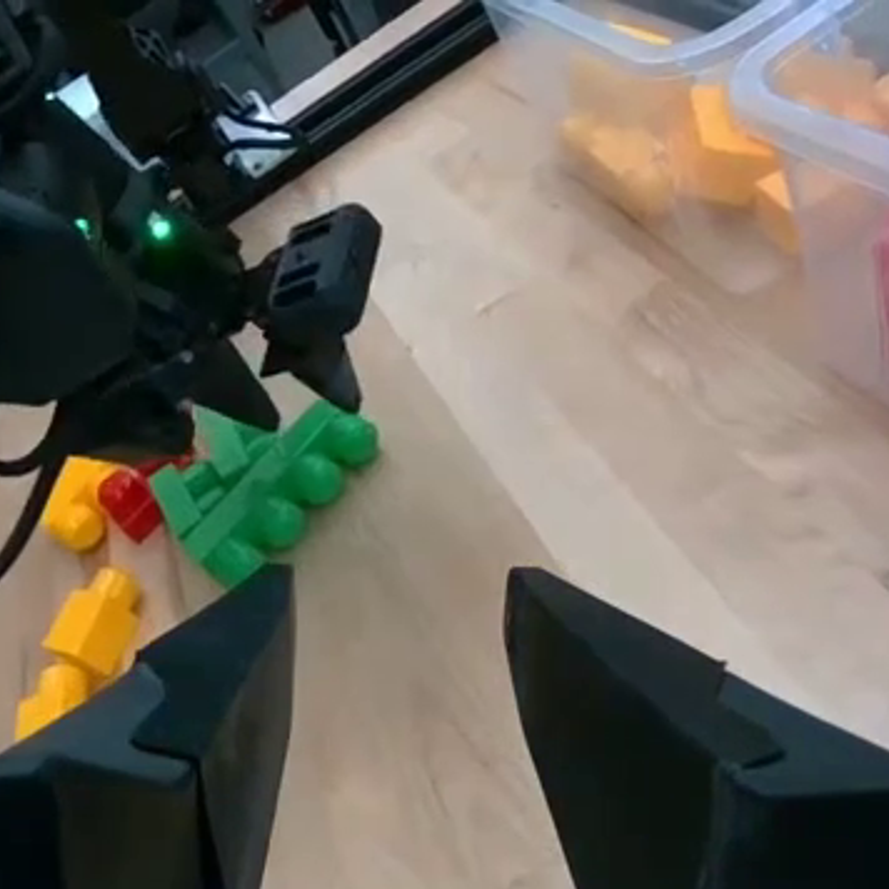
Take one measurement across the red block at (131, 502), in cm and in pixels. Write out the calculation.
Physical size ≈ 4.3 cm
Edges: (108, 479), (156, 527)
Size in the image = √((156 − 108)² + (527 − 479)²) = 68 px
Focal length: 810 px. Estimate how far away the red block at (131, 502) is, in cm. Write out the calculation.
Depth = focal length × physical size ÷ size in the image = 810 × 4.3 ÷ 68 = 51.2 cm
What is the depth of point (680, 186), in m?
0.44
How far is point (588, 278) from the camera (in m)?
0.48
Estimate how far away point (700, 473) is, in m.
0.37
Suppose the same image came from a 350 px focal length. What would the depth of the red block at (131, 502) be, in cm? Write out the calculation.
Depth = focal length × physical size ÷ size in the image = 350 × 4.3 ÷ 68 = 22.1 cm
